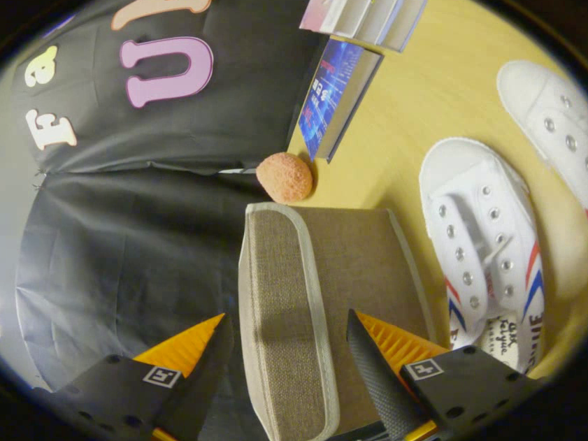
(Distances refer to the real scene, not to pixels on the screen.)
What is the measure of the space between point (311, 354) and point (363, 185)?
0.946 feet

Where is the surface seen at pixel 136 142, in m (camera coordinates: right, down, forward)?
(-0.672, -0.391, 0.764)

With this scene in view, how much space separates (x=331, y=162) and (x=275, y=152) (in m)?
0.530

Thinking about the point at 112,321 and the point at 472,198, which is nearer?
the point at 472,198

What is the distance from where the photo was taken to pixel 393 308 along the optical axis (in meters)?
0.192

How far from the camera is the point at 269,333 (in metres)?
0.157

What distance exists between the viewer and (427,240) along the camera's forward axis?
220 millimetres

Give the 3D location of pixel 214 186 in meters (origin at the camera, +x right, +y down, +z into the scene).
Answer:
(-0.326, -0.165, 0.902)

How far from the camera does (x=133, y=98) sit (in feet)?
1.924

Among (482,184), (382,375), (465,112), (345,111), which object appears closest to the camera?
(382,375)

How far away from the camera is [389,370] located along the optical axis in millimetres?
71

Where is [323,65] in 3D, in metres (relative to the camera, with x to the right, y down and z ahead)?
(0.064, -0.385, 0.383)

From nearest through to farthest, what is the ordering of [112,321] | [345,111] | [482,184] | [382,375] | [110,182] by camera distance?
[382,375] < [482,184] < [345,111] < [112,321] < [110,182]

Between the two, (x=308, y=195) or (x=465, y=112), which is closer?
(x=465, y=112)

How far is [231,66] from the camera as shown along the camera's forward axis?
22.58 inches

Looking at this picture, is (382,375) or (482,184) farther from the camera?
(482,184)

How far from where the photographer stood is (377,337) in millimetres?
105

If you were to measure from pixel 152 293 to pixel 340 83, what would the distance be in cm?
83.3

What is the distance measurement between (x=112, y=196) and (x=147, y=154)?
0.266 meters

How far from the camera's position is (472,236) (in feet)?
0.354

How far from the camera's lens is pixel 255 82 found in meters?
0.658

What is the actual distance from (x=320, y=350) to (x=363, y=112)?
1.263 feet

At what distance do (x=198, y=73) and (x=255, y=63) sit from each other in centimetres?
19.7
